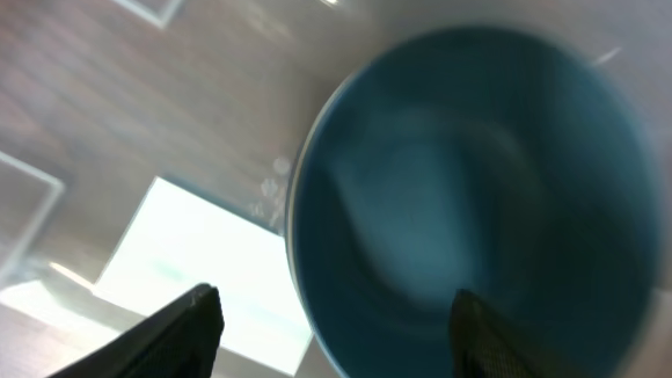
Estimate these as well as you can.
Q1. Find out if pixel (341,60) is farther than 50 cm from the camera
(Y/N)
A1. N

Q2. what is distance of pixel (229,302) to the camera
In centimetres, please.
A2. 22.1 cm

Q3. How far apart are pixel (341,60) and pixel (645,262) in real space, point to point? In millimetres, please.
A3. 192 mm

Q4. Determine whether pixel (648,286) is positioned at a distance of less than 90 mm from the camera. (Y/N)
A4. N

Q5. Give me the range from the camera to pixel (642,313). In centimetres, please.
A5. 17.5 cm

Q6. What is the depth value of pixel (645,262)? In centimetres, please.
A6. 17.8 cm

